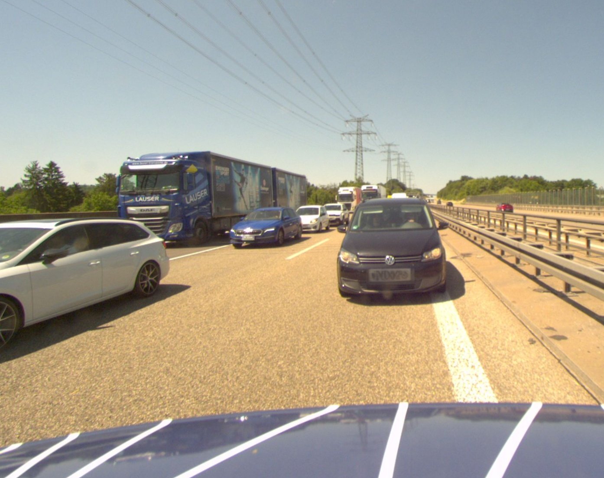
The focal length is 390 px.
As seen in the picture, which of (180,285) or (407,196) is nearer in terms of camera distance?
(180,285)

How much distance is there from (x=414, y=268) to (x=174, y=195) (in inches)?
491

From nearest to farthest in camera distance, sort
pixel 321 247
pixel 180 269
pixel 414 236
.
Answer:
pixel 414 236 < pixel 180 269 < pixel 321 247

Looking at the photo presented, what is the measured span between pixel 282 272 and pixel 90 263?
443 centimetres

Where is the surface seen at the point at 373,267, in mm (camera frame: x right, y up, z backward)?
(1114, -443, -5975)

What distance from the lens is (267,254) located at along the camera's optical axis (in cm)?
1405

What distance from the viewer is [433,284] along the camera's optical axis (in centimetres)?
559

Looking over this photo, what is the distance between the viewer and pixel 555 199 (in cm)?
5595

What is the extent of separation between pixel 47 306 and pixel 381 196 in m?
48.5

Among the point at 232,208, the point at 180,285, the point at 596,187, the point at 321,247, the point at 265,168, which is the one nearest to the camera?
the point at 180,285

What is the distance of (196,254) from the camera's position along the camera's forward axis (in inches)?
595

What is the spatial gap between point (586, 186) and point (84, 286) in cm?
5579

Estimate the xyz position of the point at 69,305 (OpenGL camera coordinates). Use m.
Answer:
(-2.90, -0.83, -6.27)

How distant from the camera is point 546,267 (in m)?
4.79

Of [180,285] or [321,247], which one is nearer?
[180,285]

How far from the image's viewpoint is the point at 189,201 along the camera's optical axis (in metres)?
16.9

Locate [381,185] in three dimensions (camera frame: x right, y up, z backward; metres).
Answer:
(11.29, 7.44, -54.16)

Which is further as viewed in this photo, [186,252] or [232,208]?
[232,208]

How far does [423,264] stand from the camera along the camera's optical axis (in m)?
5.75

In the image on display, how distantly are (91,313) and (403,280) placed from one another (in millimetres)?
4446

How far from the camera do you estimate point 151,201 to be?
1656 centimetres

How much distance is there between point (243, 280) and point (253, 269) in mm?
1571

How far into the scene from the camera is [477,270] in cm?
828
